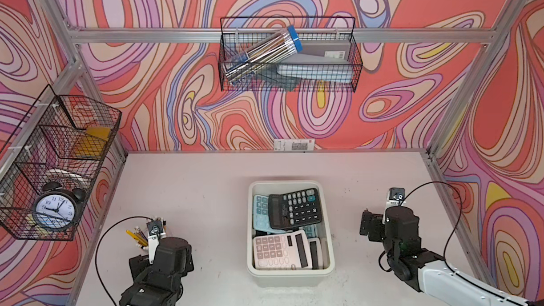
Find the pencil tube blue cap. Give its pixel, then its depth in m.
(286, 42), 0.791 m
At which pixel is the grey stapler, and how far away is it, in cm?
(324, 67), 89.8 cm
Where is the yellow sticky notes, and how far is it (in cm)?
(92, 143), 79.9 cm
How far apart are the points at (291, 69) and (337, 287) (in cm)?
59.4
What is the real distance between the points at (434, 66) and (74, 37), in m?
1.060
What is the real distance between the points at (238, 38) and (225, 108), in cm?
27.9
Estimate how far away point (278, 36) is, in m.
0.811
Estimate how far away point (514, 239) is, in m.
0.865
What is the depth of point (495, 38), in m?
0.908
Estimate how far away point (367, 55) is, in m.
0.988
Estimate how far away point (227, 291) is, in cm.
90.3
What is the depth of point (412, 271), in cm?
63.9
